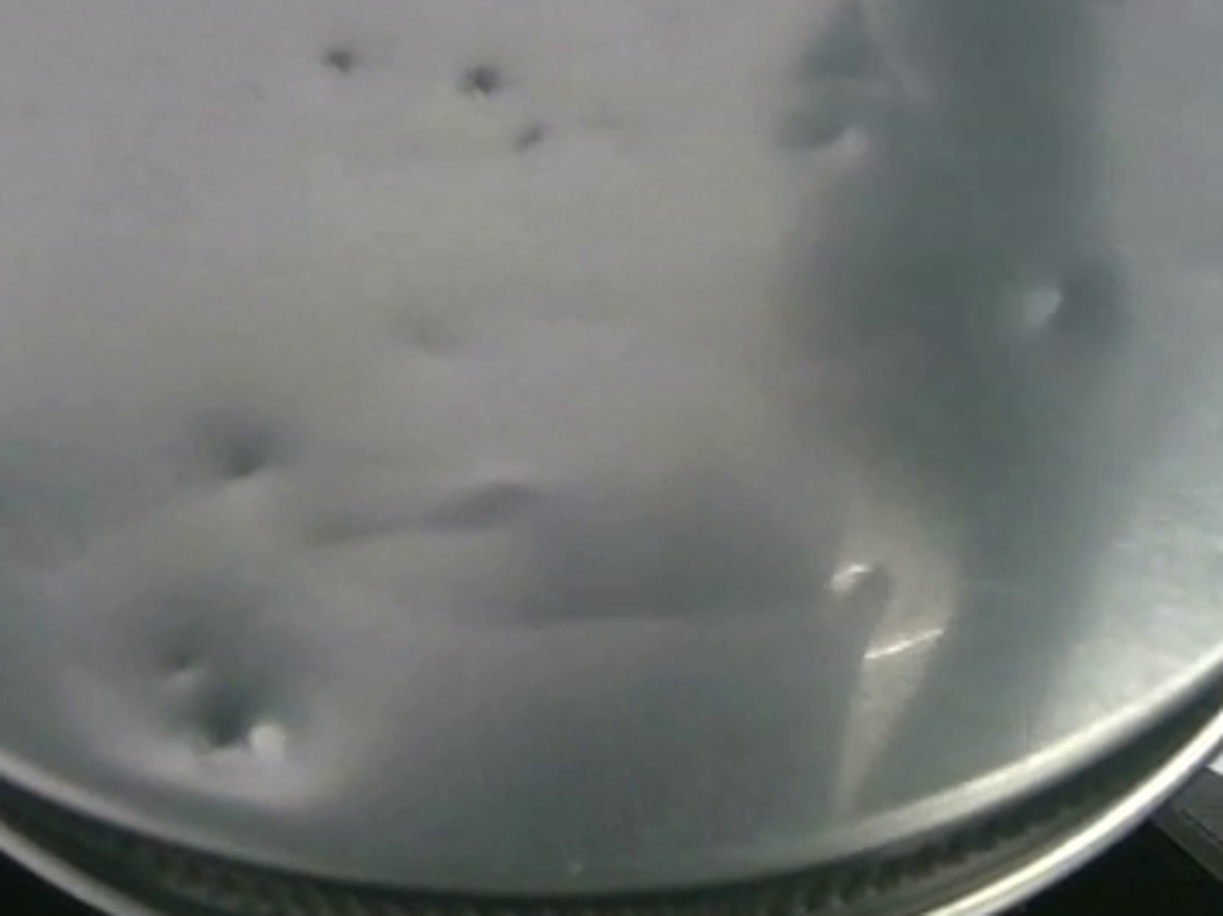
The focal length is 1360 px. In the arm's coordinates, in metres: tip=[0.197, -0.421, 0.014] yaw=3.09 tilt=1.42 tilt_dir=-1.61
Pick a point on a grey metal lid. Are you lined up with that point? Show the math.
Grey metal lid: at (453, 294)
Spot straight below the gripper: (590, 693)
Offset right in the image ≈ 0.000 m
Offset up in the image ≈ -0.021 m (measured parallel to the ground, though from here the point appears above the landing spot)
Image right, in the arm's axes = (cos(yaw), sin(yaw)) = (cos(3.09), sin(3.09)) = (-0.999, 0.052)
Image up, in the arm's axes = (-sin(yaw), cos(yaw)) = (-0.052, -0.999)
Move = offset right × image right + offset up × image up = 0.000 × (-0.999, 0.052) + (-0.021) × (-0.052, -0.999) = (0.001, 0.021) m
Goal = tip + move = (0.197, -0.421) + (0.001, 0.021) = (0.198, -0.400) m
Length of the move = √(0.001² + 0.021²) = 0.021 m
Lined up (within 0.02 m)? 0.021 ≥ 0.02, so no
